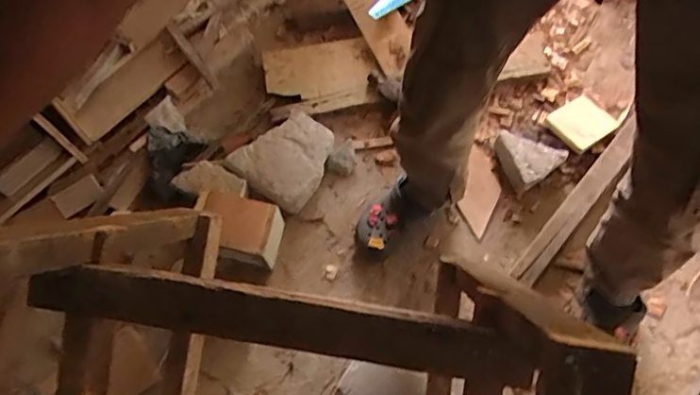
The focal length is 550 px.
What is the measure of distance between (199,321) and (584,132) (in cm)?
97.3

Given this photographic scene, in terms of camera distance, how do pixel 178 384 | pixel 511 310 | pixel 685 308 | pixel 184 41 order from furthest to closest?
pixel 184 41 → pixel 685 308 → pixel 178 384 → pixel 511 310

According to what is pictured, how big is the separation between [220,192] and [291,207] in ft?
0.487

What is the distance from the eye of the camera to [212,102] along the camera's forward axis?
123.8 centimetres

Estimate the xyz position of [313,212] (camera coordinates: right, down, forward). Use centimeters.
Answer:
(-7.8, 3.1, 118.1)

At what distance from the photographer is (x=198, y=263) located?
3.035 ft

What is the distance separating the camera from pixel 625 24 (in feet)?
4.412

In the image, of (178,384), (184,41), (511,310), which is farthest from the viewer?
(184,41)

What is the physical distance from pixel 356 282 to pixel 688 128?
67.7cm

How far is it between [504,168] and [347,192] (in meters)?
0.348

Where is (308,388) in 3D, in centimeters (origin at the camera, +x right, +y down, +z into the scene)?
(-8.0, 36.5, 105.1)

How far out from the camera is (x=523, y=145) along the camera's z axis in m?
1.161

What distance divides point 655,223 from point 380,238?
51.6 centimetres

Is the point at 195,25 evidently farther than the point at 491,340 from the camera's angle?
Yes

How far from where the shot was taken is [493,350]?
0.556 meters

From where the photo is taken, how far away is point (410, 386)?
3.190 ft

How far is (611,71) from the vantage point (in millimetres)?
1308

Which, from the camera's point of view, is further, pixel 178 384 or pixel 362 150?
pixel 362 150

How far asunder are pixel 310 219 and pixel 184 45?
49.6 cm

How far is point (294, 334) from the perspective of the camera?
595 mm

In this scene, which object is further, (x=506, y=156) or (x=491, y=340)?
(x=506, y=156)

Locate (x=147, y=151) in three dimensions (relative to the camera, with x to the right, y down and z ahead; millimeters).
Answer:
(-443, -100, 1207)

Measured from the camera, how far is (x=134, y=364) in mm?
1067
